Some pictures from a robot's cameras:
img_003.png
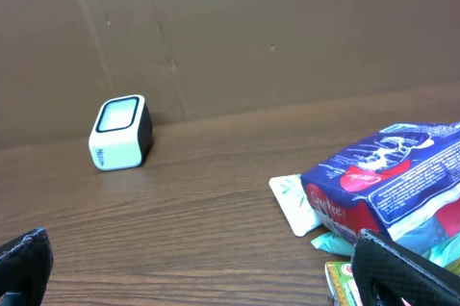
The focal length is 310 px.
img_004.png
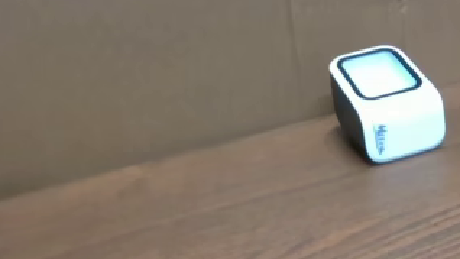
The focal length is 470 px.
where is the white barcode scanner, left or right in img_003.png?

left

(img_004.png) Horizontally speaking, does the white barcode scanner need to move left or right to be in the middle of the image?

left

